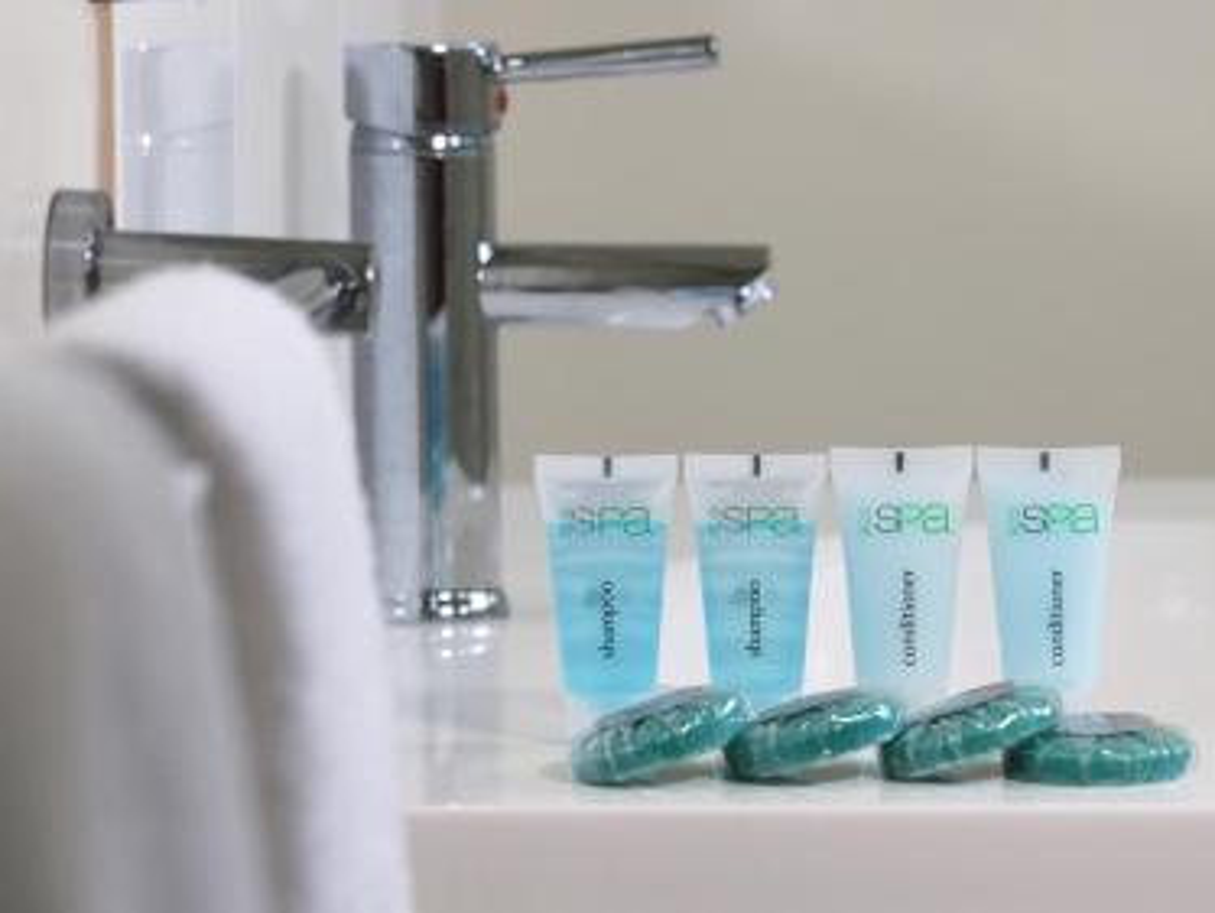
Input: Is the faucet lever handle nearer the camera than the green soap seen at <1102, 752>, or is it the reverse?
Output: The green soap
Input: please estimate depth for the chrome faucet
Use meters.
Output: 1.56 m
Input: Quick check: how far is the green soap seen at <1102, 752> from the chrome faucet seen at <443, 297>? Use meters.
Output: 0.37 m
Input: How big is the depth gap between the faucet spout seen at <622, 284> and pixel <121, 375>? Use meters.
Output: 0.67 m
Input: I want to know how far pixel <852, 758> is from the camera. Use meters.
Output: 1.32 m
Input: how far away is pixel <27, 742> from the camera in this shot
Use meters.
Output: 0.81 m
